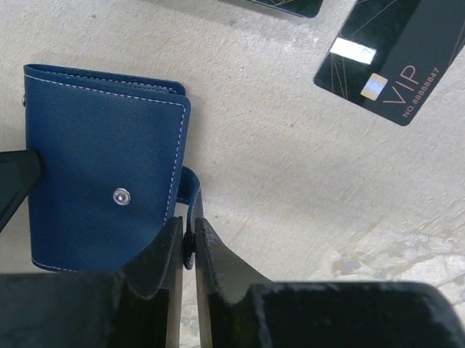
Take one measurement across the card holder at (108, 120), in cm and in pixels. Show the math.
Real size ≈ 6.6 cm
Edge pixels: (43, 168), (182, 163)
Size in the image = √((182 - 43)² + (168 - 163)²) = 139 px
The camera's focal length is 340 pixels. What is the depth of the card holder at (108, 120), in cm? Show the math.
Depth = focal length · real size / size in the image = 340 · 6.6 / 139 = 16.1 cm
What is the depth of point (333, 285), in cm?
3.3
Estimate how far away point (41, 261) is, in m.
0.18
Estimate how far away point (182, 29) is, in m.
0.15
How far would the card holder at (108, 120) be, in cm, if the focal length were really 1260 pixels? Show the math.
Depth = focal length · real size / size in the image = 1260 · 6.6 / 139 = 59.8 cm
